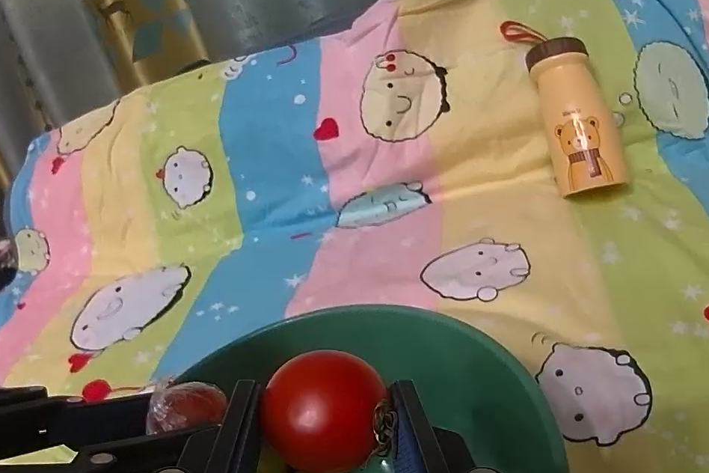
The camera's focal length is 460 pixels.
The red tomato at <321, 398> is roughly 3 centimetres across.
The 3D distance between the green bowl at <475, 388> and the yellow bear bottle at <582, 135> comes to 27 centimetres.
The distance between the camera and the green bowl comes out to 19 centimetres.
